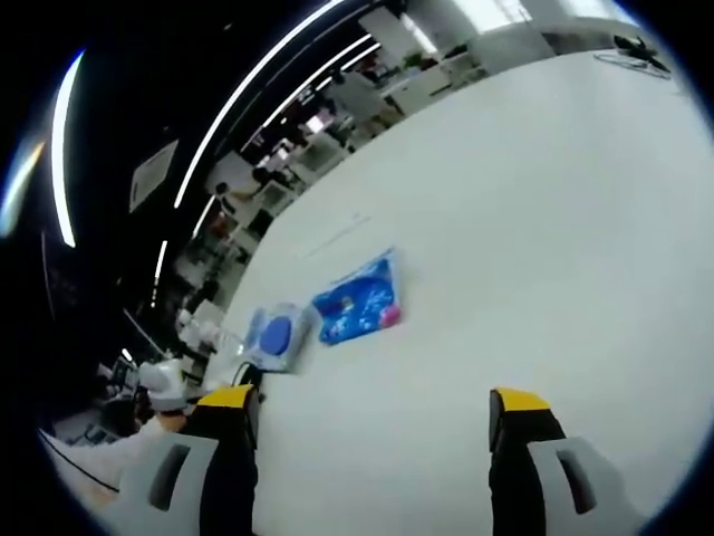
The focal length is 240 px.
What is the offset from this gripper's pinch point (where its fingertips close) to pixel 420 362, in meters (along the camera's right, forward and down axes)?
(0.035, 0.076, 0.021)

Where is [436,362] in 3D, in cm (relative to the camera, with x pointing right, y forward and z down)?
(6.0, 19.2, 7.3)

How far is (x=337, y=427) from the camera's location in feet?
0.703

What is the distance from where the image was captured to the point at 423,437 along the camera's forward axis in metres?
0.157

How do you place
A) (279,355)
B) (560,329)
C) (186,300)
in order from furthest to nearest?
(186,300) → (279,355) → (560,329)

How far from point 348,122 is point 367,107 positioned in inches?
24.51

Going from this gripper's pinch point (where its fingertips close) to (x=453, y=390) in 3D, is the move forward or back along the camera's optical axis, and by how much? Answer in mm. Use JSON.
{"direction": "forward", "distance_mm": 39}

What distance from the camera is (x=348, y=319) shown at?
29.7 cm

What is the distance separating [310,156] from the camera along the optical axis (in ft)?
7.235

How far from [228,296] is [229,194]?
224.0 cm

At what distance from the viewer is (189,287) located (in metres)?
4.066

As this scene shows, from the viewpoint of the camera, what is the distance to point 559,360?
0.121m

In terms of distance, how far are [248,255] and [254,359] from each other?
14.736 feet

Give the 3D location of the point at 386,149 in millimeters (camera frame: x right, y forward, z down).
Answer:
(55, 651, -404)

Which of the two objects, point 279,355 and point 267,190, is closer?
point 279,355

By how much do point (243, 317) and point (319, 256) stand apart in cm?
35.1

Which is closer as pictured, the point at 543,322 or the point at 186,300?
the point at 543,322

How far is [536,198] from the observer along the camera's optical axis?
0.678 feet

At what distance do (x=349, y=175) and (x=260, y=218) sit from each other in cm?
289.5

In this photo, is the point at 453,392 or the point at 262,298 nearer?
the point at 453,392

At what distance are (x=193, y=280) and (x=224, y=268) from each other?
2.675 feet

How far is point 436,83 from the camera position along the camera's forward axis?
2.088 metres

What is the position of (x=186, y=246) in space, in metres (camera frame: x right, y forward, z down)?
(-3.968, 3.984, -0.722)

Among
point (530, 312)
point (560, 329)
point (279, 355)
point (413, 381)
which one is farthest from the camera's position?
point (279, 355)

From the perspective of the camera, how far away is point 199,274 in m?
4.208

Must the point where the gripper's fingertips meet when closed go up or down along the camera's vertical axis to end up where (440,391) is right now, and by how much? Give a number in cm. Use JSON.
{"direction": "down", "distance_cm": 3.8}

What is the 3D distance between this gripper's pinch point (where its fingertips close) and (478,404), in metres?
0.083
